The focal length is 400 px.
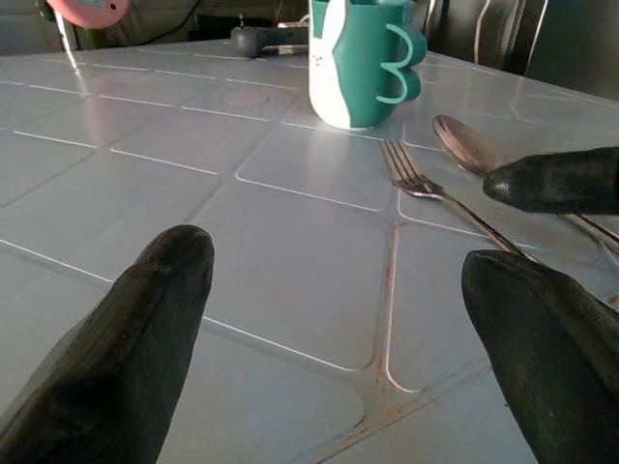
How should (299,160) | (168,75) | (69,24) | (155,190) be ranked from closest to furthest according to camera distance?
(155,190) < (299,160) < (168,75) < (69,24)

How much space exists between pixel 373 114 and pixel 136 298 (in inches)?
10.92

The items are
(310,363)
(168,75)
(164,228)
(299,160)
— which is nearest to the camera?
(310,363)

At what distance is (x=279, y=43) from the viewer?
0.557 meters

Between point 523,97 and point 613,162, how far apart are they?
0.348m

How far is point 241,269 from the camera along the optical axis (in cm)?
17.9

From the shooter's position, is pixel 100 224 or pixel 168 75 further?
pixel 168 75

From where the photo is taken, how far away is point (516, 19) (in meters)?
0.756

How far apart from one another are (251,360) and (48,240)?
0.429ft

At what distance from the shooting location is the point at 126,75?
0.479m

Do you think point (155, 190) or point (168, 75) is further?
point (168, 75)

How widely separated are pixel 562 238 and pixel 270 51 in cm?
48.9

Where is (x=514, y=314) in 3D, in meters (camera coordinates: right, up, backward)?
(0.041, -0.017, -0.078)

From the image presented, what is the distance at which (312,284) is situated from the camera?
172 millimetres

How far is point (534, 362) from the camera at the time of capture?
7.1cm

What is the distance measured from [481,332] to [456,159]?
195 millimetres

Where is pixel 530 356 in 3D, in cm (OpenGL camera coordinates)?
(4.1, -2.4, -7.2)

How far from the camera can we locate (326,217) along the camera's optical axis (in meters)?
0.217

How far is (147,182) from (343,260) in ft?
0.466

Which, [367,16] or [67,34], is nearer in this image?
[367,16]

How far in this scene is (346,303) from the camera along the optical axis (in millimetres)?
163

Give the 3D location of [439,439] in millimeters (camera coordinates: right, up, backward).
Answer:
(39, -64, -117)

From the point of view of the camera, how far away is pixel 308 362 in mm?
139
